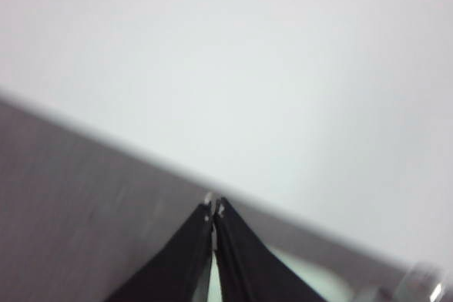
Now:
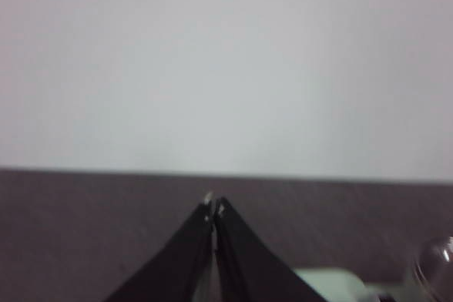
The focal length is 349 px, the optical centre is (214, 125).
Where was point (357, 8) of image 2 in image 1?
[379, 56]
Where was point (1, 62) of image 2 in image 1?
out of view
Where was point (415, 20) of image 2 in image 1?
[425, 85]
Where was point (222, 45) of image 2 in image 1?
[251, 45]
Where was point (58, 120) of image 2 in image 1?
[70, 60]
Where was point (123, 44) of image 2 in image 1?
[161, 10]
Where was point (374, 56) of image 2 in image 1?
[381, 106]
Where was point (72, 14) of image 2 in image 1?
out of view
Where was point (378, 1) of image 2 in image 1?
[398, 56]
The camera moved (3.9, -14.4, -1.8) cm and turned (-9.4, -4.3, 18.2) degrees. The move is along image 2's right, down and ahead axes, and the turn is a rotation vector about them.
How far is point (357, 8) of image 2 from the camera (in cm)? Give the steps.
Match in image 1: (379, 56)
Lens distortion: small
Corrected for the turn = (379, 56) rotated by (9.4, 4.3, -18.2) degrees = (380, -68)
Disparity in y = -68 - 8 = -76 px
Pixels from centre = -68 - 125 = -193 px
Depth = (focal length * move down - pixels from centre * move ahead) / disparity = (349 * (-14.4) - (-193) * (-1.8)) / (-76) = (-5025.6 - 347.4) / (-76) = -5373 / (-76) = 70.7 cm
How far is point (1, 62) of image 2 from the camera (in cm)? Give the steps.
Match in image 1: out of view, so can't triangulate
Estimated depth: about 66.5 cm
